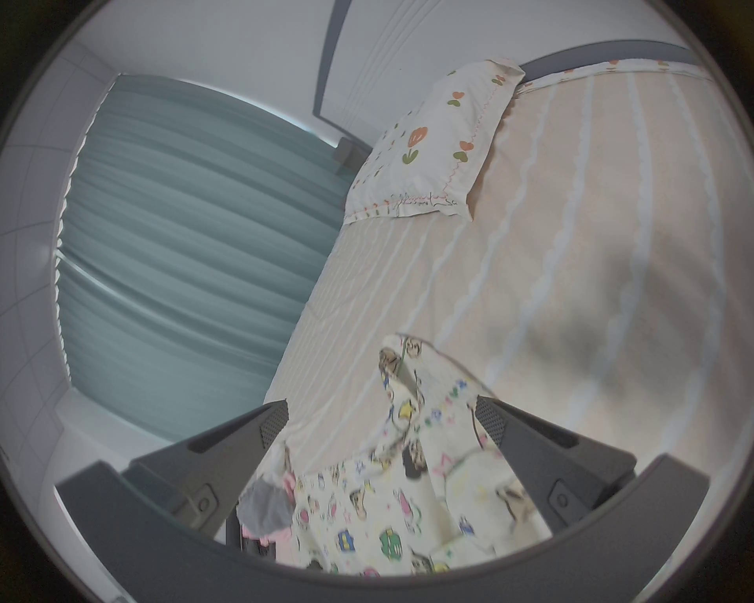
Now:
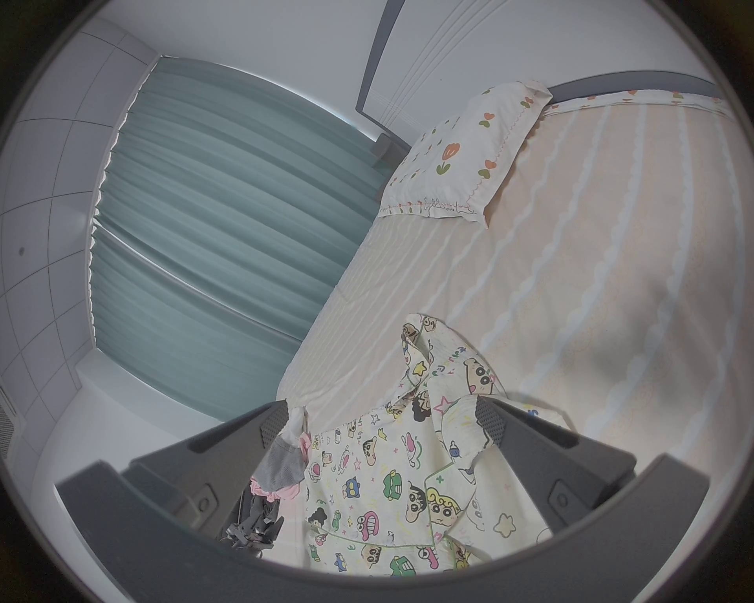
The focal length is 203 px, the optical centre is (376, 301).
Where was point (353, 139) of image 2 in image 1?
[313, 147]
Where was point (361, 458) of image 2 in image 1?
[350, 509]
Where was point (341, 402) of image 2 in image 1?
[321, 440]
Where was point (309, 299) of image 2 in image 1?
[282, 319]
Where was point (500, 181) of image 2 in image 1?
[479, 164]
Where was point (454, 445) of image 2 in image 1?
[465, 522]
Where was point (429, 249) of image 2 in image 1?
[402, 253]
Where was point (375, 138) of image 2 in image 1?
[335, 143]
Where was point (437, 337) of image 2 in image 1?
[425, 366]
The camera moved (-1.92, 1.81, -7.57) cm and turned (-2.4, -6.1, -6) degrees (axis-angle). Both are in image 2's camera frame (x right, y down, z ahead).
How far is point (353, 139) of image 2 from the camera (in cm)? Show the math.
In image 1: (313, 147)
Lens distortion: too large to triangulate
Estimated depth ≈ 119.3 cm
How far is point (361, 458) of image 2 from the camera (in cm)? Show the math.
In image 1: (350, 509)
Lens distortion: too large to triangulate
Estimated depth ≈ 31.5 cm
